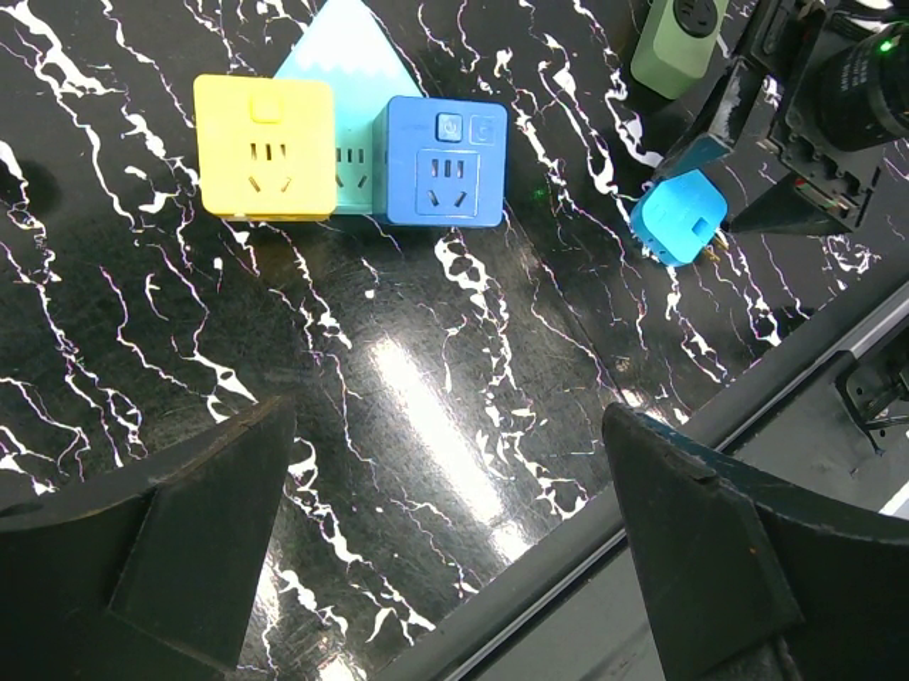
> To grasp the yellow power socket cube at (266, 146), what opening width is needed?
about 5.8 cm
